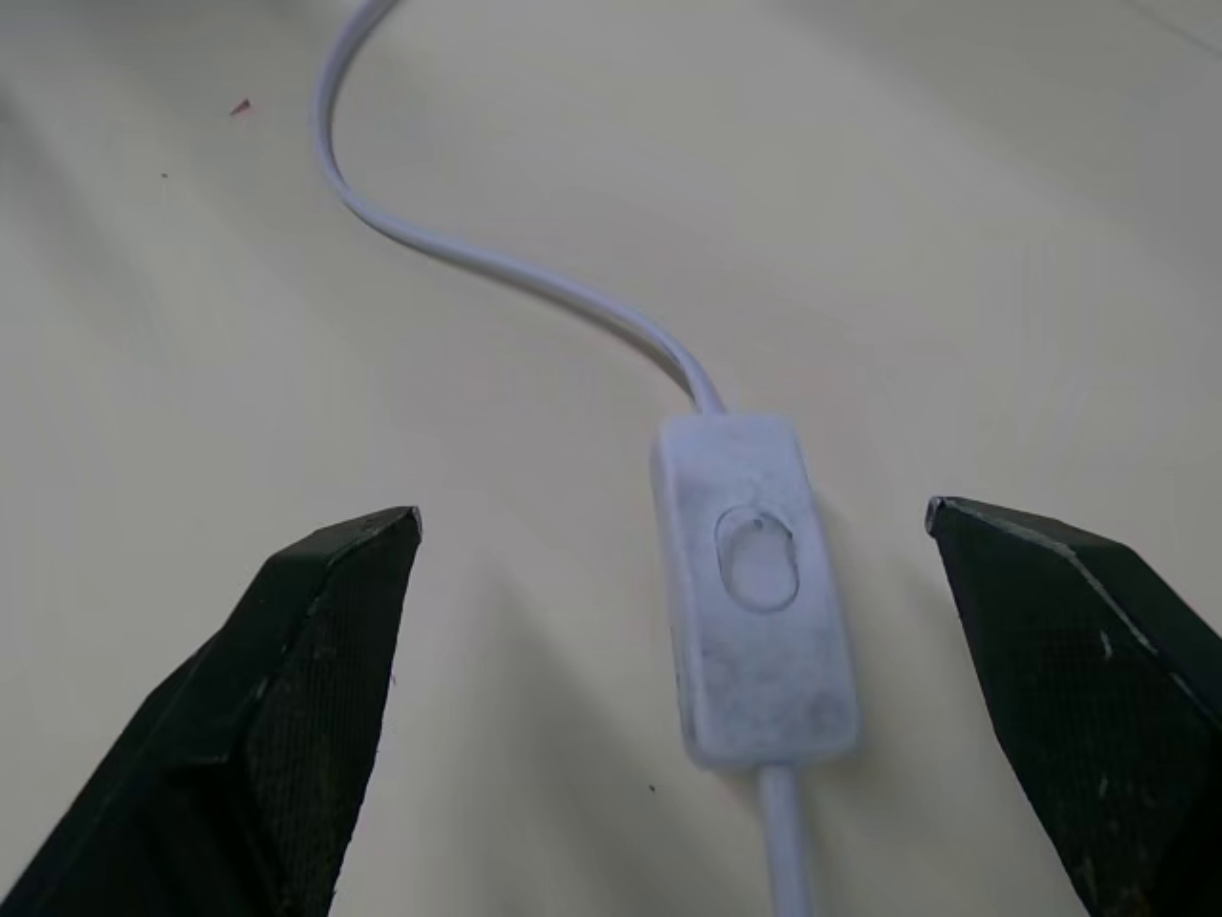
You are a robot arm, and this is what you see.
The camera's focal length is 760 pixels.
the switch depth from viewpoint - 11 cm
